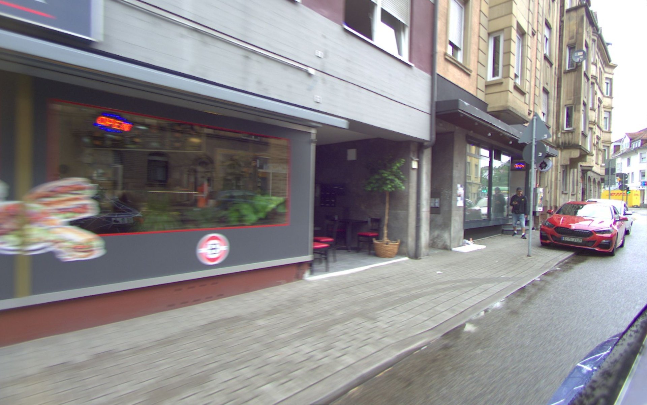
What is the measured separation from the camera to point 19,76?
3.00 meters

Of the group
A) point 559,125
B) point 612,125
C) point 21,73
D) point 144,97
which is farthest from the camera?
point 612,125

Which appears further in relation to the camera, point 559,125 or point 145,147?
point 559,125

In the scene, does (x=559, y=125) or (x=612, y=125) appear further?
(x=612, y=125)

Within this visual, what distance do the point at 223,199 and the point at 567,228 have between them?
31.8 ft

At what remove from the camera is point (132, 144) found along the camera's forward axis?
7072 millimetres

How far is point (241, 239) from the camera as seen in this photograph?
462 centimetres

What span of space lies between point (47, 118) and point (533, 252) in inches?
386

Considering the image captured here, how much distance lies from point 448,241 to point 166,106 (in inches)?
313

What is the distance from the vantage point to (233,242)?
4.55 m

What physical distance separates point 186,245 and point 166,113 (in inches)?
60.0

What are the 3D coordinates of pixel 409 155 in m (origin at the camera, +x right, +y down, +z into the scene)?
(2.11, -0.97, 7.84)

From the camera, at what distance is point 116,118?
363 centimetres

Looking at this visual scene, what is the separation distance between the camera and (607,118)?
105 ft

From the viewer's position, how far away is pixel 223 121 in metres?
4.36

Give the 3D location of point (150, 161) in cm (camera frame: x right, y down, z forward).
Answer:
(-497, -104, 984)

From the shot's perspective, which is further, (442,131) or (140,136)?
(442,131)

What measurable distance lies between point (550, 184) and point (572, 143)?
257 centimetres

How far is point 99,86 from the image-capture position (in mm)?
3445

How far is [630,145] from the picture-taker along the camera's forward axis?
74791 mm

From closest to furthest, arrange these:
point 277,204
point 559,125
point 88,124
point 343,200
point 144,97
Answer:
point 144,97, point 277,204, point 88,124, point 343,200, point 559,125

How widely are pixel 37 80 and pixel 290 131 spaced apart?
299cm

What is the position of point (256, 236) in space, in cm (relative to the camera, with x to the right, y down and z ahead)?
(-90, 52, 482)
